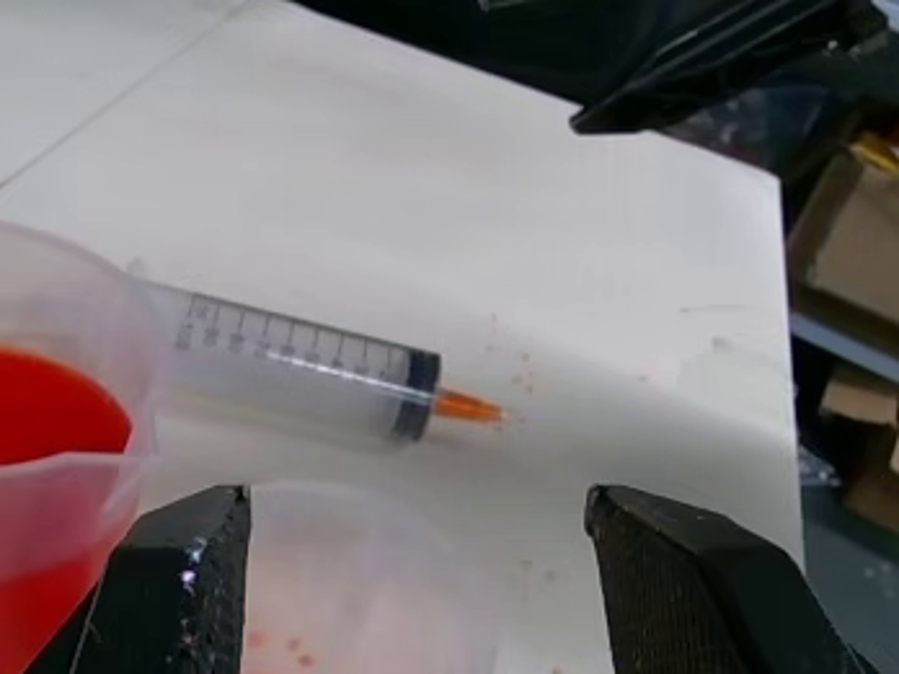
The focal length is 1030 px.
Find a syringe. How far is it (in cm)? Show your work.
Pixel: (241, 357)
Edges: (310, 419), (332, 329)
Apparent size = sqrt((332 - 310)^2 + (419 - 329)^2) = 93 px
Real size ≈ 3.6 cm
Distance from the camera = focal length * real size / apparent size = 1030 * 3.6 / 93 = 39.9 cm
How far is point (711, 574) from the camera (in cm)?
7.5
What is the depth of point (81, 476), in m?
0.216
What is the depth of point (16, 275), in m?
0.269
